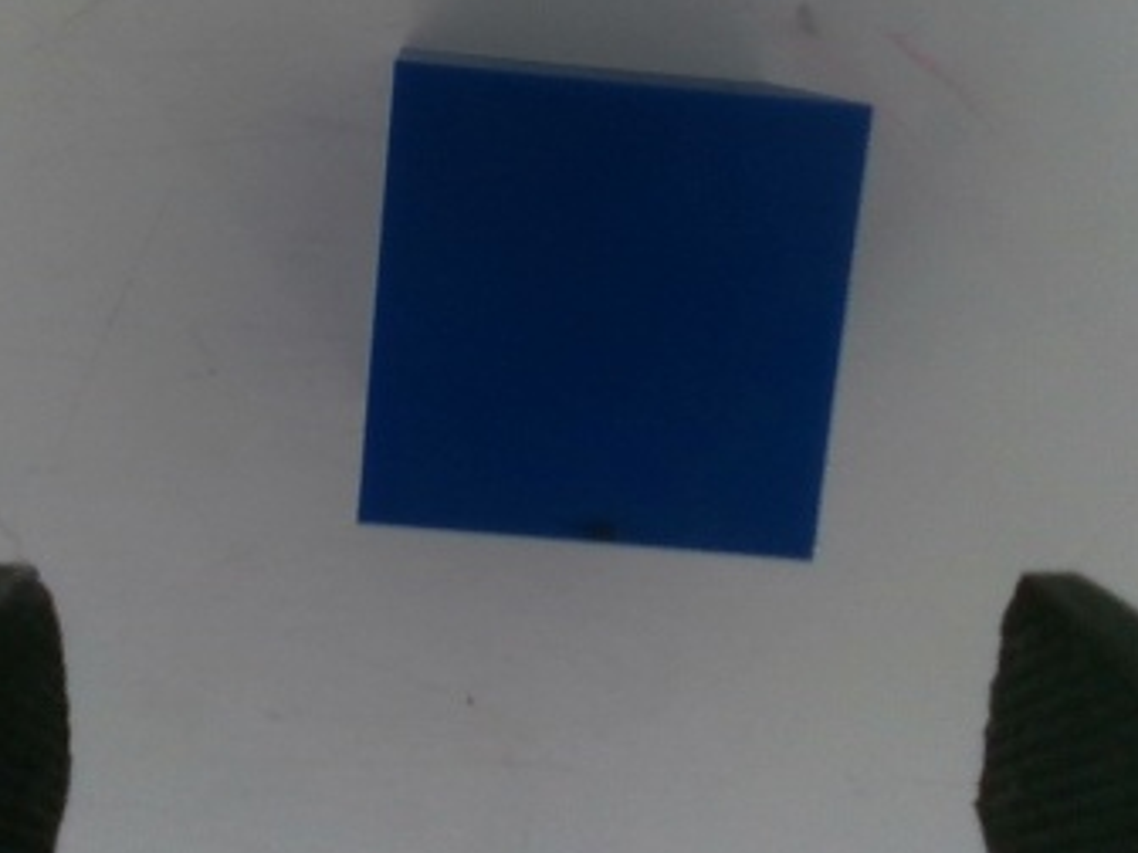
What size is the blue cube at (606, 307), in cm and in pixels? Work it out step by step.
True size ≈ 5.1 cm
Endpoints: (376, 286), (841, 330)
Apparent size = √((841 − 376)² + (330 − 286)²) = 467 px
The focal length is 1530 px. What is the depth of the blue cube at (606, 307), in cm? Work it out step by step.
Depth = focal length × true size / apparent size = 1530 × 5.1 / 467 = 16.7 cm
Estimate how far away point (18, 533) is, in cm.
22.5
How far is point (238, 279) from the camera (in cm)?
21.9
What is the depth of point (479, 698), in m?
0.227
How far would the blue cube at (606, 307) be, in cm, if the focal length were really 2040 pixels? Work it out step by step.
Depth = focal length × true size / apparent size = 2040 × 5.1 / 467 = 22.3 cm
